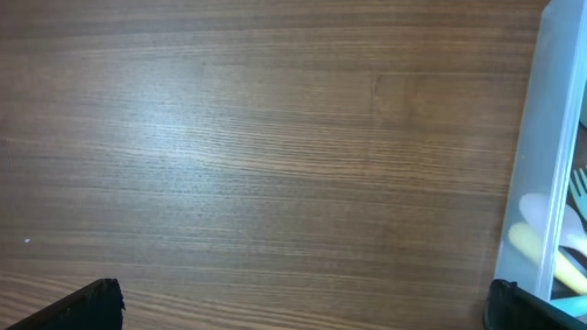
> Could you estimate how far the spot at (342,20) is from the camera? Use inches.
approximately 14.2 in
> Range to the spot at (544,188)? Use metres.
approximately 0.248 m
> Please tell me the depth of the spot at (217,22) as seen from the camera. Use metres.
approximately 0.375 m
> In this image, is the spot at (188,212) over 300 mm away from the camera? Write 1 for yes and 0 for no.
1
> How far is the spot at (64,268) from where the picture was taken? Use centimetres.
approximately 36.6 cm
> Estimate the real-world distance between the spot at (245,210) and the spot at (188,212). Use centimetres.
approximately 5.4 cm
